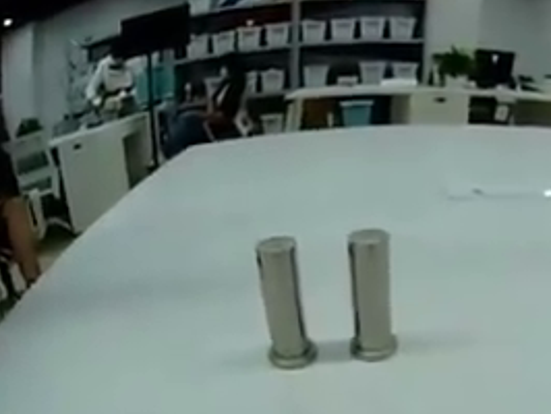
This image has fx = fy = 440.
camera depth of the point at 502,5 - 455 centimeters
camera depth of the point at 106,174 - 323 centimeters
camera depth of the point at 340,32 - 483 centimeters
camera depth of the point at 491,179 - 52 centimeters
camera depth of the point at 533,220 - 37 centimeters
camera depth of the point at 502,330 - 21 centimeters
